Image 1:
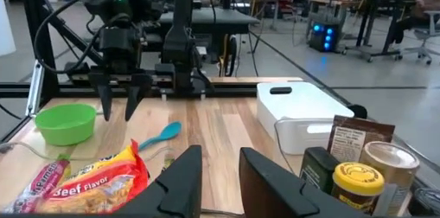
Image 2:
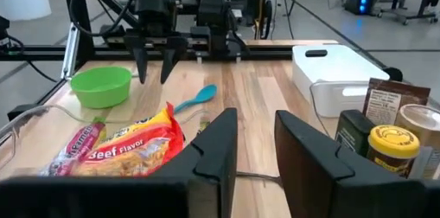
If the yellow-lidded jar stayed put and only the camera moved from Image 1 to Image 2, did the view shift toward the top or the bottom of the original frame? the bottom
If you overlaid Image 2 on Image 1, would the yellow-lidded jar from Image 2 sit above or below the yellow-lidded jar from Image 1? above
